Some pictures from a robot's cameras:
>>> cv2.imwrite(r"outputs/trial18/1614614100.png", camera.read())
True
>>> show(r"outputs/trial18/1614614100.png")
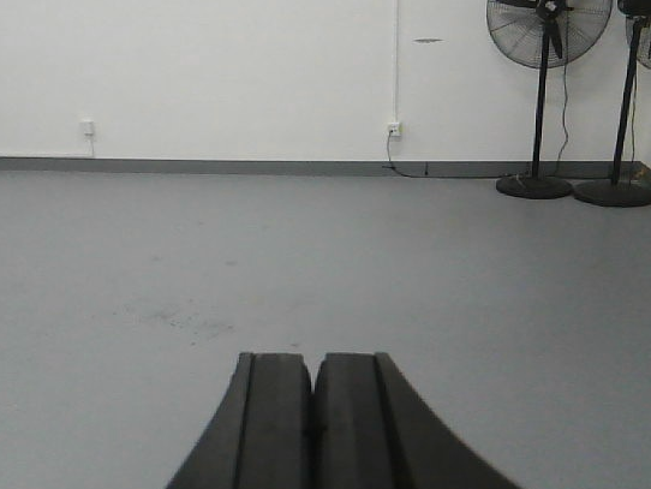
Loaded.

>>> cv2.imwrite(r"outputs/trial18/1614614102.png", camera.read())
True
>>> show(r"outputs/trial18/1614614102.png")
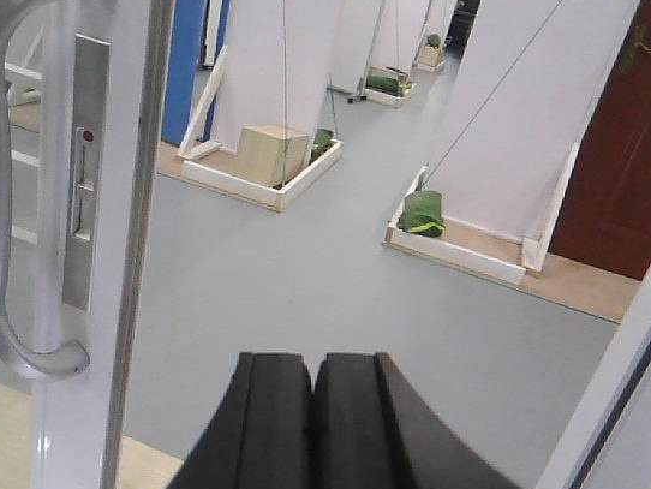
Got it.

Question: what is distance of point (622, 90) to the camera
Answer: 2.71 m

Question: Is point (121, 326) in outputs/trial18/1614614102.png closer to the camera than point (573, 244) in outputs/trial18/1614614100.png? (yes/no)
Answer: yes

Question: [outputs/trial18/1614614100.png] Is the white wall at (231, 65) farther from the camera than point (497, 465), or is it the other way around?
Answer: the white wall at (231, 65)

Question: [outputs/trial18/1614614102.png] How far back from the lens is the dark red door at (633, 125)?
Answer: 2.75 m

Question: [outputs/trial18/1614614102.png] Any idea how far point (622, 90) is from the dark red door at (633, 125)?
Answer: 0.17 m

